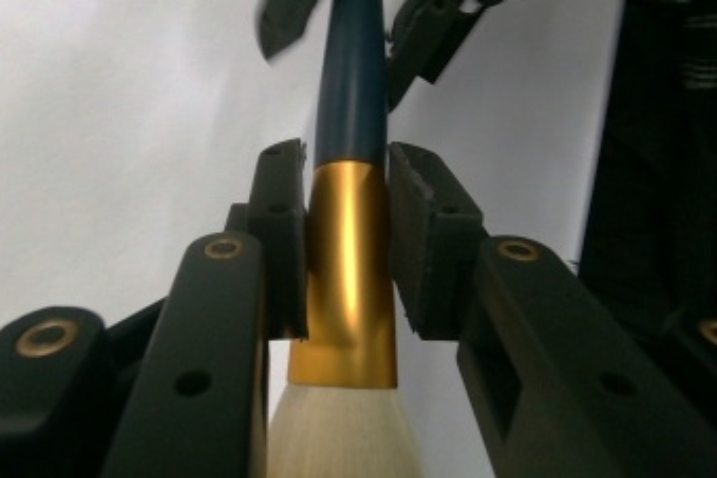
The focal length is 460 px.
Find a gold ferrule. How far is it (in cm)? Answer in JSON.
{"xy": [345, 356], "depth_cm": 8.2}
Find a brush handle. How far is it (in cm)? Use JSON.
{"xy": [352, 115], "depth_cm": 9.3}
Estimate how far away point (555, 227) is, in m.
0.180
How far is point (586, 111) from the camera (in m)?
0.193
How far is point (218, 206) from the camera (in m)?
0.169
